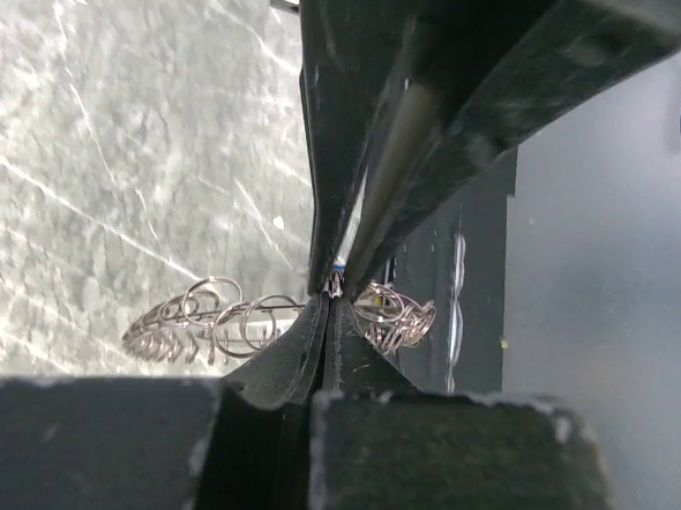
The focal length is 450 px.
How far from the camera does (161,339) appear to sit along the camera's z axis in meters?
0.354

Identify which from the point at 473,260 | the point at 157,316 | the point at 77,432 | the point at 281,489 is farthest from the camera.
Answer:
the point at 473,260

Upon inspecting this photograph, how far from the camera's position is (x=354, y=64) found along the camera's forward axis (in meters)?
0.083

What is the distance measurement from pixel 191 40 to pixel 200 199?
6.02 inches

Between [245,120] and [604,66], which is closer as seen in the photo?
[604,66]

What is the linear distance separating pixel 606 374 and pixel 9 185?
564 millimetres

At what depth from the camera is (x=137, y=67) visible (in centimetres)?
39.8

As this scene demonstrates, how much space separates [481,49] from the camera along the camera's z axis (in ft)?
0.253

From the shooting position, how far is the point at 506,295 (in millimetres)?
437

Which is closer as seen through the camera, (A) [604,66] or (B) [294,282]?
(A) [604,66]

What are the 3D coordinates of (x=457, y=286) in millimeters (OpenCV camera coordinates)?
(111, 30, 426)

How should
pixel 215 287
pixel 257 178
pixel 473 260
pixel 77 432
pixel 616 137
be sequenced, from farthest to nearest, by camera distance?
1. pixel 616 137
2. pixel 473 260
3. pixel 257 178
4. pixel 215 287
5. pixel 77 432

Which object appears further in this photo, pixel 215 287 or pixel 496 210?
pixel 496 210

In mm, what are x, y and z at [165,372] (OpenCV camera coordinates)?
(-136, 91, 355)

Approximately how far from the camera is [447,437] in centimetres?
3.2

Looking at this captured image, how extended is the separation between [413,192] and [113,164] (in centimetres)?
34.2

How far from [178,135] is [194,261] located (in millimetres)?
113

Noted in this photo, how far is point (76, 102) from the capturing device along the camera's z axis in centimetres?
38.0

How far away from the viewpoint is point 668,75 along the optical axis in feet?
1.824

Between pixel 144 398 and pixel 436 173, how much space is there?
8.6 centimetres

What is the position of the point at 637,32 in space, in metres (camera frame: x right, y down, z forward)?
(0.042, -0.032, 0.062)

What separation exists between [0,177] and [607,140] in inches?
23.58

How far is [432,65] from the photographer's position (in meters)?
0.091
